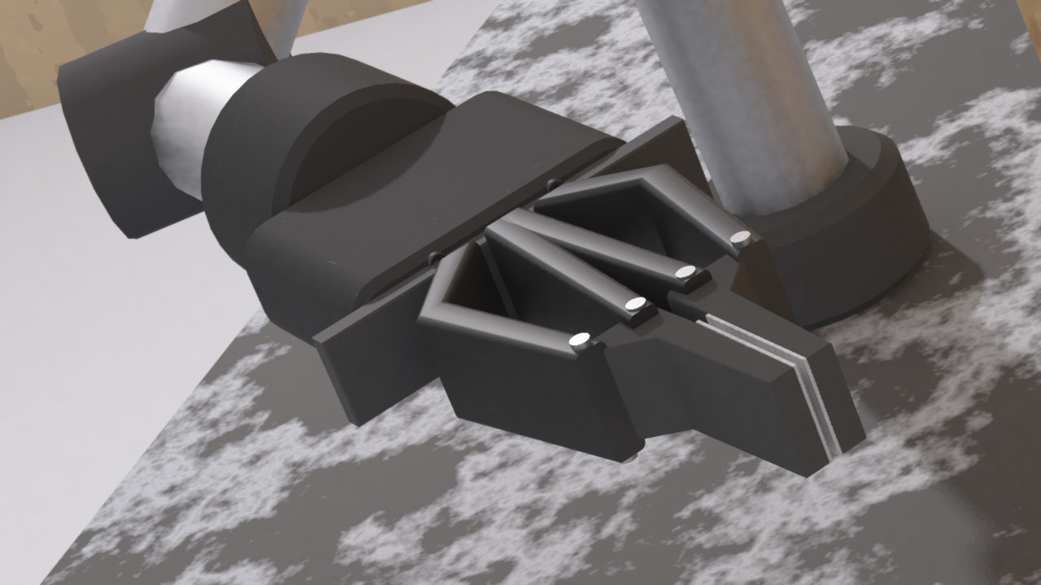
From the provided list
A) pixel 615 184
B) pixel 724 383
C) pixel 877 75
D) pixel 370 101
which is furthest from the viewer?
pixel 877 75

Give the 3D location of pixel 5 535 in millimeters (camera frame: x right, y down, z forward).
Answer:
(-426, 201, 3041)

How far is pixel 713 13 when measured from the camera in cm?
104.2

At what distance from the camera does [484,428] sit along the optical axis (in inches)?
43.58

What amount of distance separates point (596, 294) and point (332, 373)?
0.074m

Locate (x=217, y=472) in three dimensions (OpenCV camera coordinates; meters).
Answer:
(-0.095, 0.057, 1.156)

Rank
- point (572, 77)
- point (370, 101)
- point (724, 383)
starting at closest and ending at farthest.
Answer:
point (724, 383)
point (370, 101)
point (572, 77)

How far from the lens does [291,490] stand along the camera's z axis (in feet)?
3.686

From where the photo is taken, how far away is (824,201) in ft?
3.489

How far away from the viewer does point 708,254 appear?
81.0 cm

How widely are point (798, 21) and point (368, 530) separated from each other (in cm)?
29.5

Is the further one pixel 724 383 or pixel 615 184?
pixel 615 184

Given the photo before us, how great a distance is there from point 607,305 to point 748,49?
10.77 inches

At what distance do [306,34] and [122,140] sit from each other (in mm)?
2822

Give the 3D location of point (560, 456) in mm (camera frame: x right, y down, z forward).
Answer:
(12, 48, 1072)

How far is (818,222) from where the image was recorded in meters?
1.058

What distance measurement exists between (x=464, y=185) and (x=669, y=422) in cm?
10.7

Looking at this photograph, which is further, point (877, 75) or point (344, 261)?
point (877, 75)

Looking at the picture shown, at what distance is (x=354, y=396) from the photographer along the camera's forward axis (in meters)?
0.836

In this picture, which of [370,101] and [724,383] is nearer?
[724,383]

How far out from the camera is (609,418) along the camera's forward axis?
78.3 cm

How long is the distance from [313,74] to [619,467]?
187mm

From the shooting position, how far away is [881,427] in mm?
1010
